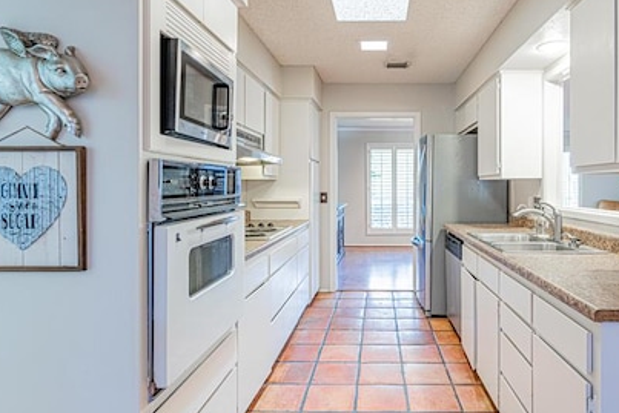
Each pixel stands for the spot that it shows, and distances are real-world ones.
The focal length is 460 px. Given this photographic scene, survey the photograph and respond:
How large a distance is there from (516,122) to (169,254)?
2656mm

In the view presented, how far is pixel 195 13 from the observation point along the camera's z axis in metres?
1.75

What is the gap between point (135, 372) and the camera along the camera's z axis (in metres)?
1.45

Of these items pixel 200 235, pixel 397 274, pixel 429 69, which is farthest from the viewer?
pixel 397 274

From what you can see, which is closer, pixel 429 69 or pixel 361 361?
pixel 361 361

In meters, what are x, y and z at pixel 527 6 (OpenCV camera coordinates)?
(1.28, -1.17, 2.49)

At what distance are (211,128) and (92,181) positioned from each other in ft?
1.77

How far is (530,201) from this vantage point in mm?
3399

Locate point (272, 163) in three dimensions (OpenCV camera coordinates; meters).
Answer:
(-0.31, -0.40, 4.25)

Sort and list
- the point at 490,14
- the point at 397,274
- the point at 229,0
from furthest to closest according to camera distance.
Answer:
the point at 397,274 → the point at 490,14 → the point at 229,0

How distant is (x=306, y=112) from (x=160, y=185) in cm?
334

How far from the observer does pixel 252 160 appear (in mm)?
3762

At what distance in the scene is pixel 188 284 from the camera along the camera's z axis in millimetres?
1620

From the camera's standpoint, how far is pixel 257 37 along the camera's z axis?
3.71m

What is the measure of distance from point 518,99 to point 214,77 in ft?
7.56

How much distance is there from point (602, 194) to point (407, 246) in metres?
6.53

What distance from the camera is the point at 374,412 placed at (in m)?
2.48

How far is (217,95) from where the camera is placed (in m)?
1.89

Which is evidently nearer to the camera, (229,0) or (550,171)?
(229,0)

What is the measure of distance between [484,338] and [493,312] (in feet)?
0.96

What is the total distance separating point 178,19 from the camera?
1.62 metres

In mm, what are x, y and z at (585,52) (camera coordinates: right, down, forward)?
(1146, -637, 1737)

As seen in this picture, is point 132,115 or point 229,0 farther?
point 229,0
